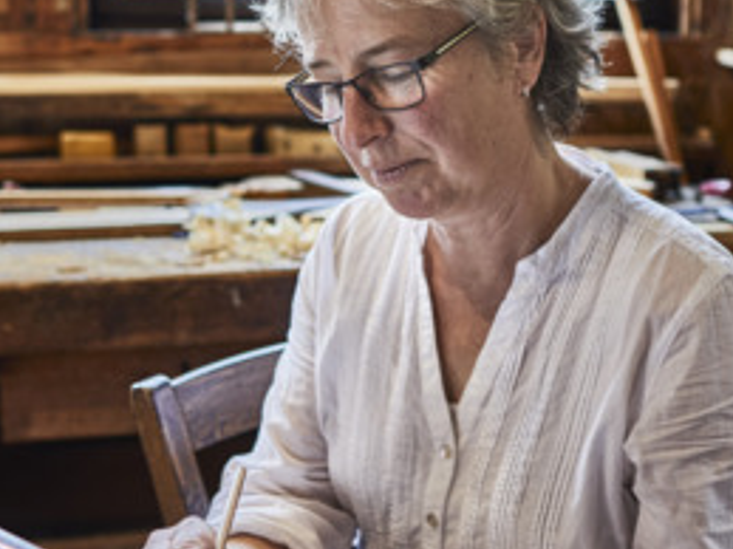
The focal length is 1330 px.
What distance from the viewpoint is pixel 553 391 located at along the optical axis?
1.55 metres

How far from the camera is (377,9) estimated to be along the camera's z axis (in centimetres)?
158

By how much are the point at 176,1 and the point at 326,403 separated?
2650 mm

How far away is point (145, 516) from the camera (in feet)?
11.0

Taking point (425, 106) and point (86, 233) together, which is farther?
point (86, 233)

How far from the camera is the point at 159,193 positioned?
3.40m

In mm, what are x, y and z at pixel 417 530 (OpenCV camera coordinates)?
(65, 318, 1667)

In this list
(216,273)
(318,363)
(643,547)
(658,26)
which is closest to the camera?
(643,547)

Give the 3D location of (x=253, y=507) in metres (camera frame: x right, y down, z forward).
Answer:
(-0.14, 0.30, 1.75)

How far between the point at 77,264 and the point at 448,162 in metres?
1.16

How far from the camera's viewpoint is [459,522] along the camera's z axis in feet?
5.27

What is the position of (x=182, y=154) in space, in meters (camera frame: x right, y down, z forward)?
(-0.51, -0.34, 3.82)

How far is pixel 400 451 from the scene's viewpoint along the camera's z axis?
1.68m

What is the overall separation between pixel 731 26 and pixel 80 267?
268 cm

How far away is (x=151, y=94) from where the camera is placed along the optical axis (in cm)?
377

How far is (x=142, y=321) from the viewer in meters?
2.48

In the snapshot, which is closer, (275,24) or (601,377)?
(601,377)

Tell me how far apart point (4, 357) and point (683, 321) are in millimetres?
1453

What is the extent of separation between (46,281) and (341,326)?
2.73 ft

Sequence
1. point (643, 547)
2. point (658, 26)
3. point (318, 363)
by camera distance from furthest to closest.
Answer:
point (658, 26), point (318, 363), point (643, 547)

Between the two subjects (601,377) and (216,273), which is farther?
(216,273)

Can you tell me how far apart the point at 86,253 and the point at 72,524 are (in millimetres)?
693

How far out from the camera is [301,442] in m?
1.84
